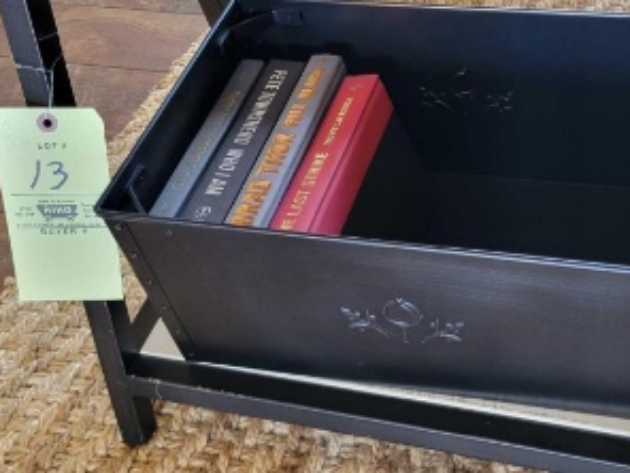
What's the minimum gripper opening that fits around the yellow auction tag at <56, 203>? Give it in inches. Maybe 2.6 in.
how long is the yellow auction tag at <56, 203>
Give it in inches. close to 4.8 in
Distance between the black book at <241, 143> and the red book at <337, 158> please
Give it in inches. About 2.6 in apart.
